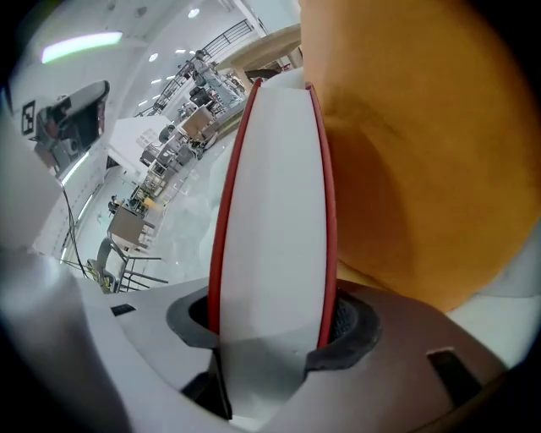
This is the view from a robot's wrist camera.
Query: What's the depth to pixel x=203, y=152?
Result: 2.54 m.
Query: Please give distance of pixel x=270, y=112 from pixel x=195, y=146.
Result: 3.28 m.
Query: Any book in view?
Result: Yes.
